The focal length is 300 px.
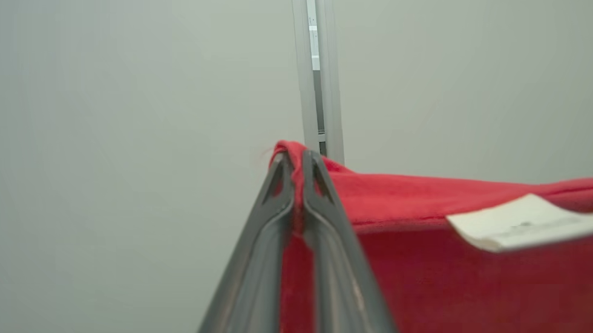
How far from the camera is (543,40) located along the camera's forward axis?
0.694m

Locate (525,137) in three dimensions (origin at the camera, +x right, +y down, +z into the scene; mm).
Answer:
(566, -72, 719)

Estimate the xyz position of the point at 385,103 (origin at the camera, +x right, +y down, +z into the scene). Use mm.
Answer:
(197, -139, 637)

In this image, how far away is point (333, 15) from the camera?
1.931 feet

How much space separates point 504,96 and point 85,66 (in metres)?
0.907

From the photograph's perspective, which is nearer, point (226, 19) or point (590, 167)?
point (226, 19)

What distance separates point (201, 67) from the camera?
548mm

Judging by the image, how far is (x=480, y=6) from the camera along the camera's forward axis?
2.135ft

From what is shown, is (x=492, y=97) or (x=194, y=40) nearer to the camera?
(x=194, y=40)

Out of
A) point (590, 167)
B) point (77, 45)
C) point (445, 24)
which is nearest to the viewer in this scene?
point (77, 45)

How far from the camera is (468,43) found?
0.657 meters

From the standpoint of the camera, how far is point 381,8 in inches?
23.94

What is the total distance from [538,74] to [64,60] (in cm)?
104.3

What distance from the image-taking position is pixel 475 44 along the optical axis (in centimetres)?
66.0

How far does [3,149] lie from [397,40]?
0.805 meters

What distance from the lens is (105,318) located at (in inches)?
22.40

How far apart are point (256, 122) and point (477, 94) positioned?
0.516m
